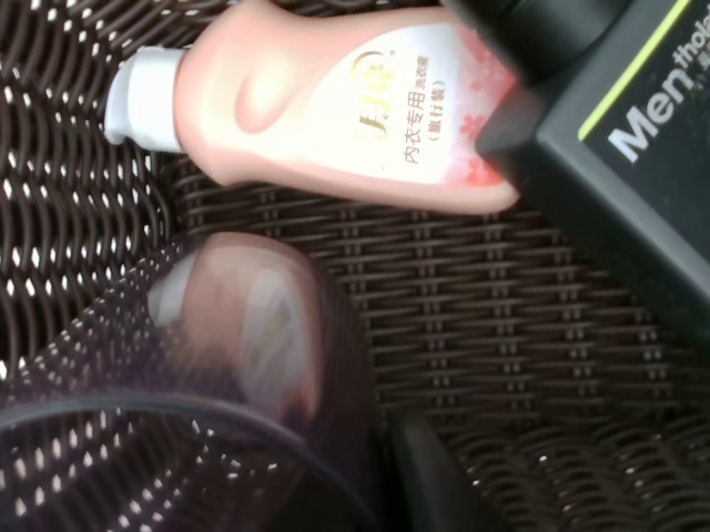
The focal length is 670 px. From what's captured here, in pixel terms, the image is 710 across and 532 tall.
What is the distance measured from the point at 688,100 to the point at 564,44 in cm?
2.3

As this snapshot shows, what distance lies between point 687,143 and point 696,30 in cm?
1.8

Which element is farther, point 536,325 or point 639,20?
point 536,325

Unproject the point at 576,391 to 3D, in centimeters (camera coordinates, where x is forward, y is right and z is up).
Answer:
(24.7, 8.1, -4.7)

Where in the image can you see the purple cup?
(222, 366)

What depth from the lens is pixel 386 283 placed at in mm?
253

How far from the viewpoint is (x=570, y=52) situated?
4.41 inches

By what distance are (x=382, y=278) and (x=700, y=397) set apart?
0.394ft

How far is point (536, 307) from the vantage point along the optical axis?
9.71 inches

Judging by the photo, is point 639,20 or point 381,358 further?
point 381,358

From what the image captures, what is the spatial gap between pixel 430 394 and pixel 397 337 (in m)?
0.024

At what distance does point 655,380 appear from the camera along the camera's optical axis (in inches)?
9.59

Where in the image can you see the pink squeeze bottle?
(333, 110)

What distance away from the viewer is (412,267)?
25.1 cm

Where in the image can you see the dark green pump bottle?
(621,167)

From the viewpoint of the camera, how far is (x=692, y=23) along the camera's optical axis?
4.35 inches

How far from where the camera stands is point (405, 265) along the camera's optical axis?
0.252 meters

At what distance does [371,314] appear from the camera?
25.4 cm

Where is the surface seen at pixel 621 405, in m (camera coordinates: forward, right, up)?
(0.245, 0.097, -0.051)

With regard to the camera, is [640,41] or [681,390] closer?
[640,41]
